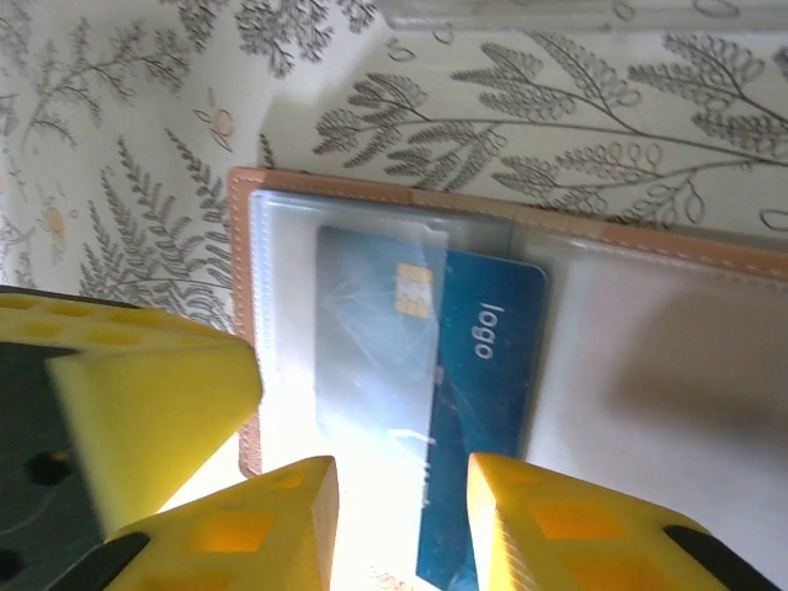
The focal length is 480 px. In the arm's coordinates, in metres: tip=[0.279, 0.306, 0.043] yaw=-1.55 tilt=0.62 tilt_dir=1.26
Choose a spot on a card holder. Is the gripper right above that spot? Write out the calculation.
Card holder: at (658, 400)
Where the gripper would land: (443, 440)
Offset right in the picture ≈ 0.040 m
Offset up in the picture ≈ 0.016 m
Picture right, in the arm's axes = (cos(yaw), sin(yaw)) = (cos(-1.55), sin(-1.55)) = (0.021, -1.000)
Picture up, in the arm's axes = (-sin(yaw), cos(yaw)) = (1.000, 0.021)
Move = offset right × picture right + offset up × picture up = 0.040 × (0.021, -1.000) + 0.016 × (1.000, 0.021) = (0.017, -0.040) m
Target = tip + move = (0.279, 0.306) + (0.017, -0.040) = (0.296, 0.266) m
Distance to move = √(0.017² + (-0.040)²) = 0.043 m
Lined up (within 0.02 m)? 0.043 ≥ 0.02, so no
